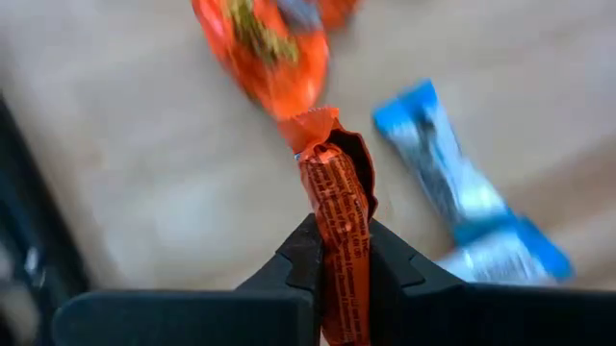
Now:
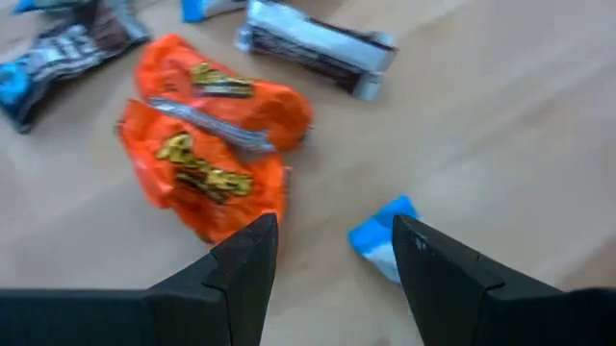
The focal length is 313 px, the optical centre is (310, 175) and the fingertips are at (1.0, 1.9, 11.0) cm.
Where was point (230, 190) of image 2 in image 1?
[281, 55]
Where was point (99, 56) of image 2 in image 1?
out of view
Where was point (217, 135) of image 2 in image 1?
[275, 3]
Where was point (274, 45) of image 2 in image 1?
out of view
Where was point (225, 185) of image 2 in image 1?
[277, 49]
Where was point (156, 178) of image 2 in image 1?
[221, 31]
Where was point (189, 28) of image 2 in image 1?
out of view
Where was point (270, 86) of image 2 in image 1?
out of view
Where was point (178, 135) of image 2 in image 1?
out of view
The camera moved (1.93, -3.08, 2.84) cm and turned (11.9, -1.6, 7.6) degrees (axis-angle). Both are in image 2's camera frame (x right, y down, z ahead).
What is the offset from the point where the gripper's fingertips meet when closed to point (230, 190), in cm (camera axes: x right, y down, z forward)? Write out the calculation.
Same point in image 1: (281, 55)
Lens distortion: small
Without the rotation = (281, 55) rotated by (-11.9, 1.6, -7.6) degrees = (281, 129)
Disparity in y = 129 - 190 = -61 px
Pixels from centre = 129 - 175 = -46 px
Depth = (focal length * move down - pixels from centre * move ahead) / disparity = (313 * (-3.08) - (-46) * 2.84) / (-61) = (-964.04 - (-130.64)) / (-61) = -833.4 / (-61) = 13.7 cm
Right of the camera = (x - centre x) * depth / focal length = (230 - 310) * 13.7 / 313 = -3.5 cm
Down from the camera = (y - centre y) * depth / focal length = (190 - 175) * 13.7 / 313 = 0.7 cm
From the fingertips = (right, down, depth) - fingertips = (-3.5, 0.7, 13.7) - (1.0, 1.9, 11.0) = (-4.5, -1.2, 2.7) cm
Between the fingers? no
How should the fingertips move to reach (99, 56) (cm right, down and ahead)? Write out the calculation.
Same point in image 1: out of view, so can't triangulate
Depth by eye ≈ 14.8 cm
Right of the camera = (x - centre x) * depth / focal length = (99 - 310) * 14.8 / 313 = -10.0 cm
Down from the camera = (y - centre y) * depth / focal length = (56 - 175) * 14.8 / 313 = -5.6 cm
From the fingertips = (right, down, depth) - fingertips = (-10.0, -5.6, 14.8) - (1.0, 1.9, 11.0) = (-11.0, -7.5, 3.8) cm
Between the fingers? no
